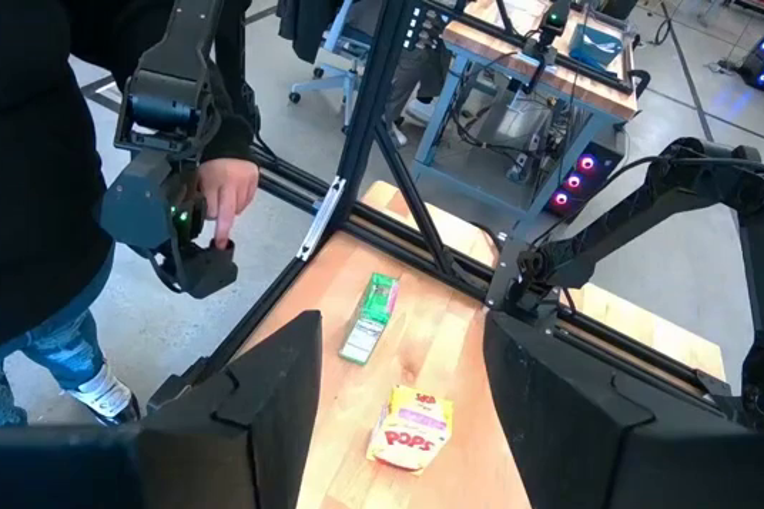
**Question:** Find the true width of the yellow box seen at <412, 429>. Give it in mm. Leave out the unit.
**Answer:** 77

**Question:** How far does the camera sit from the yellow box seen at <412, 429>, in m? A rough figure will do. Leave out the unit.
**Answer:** 0.51

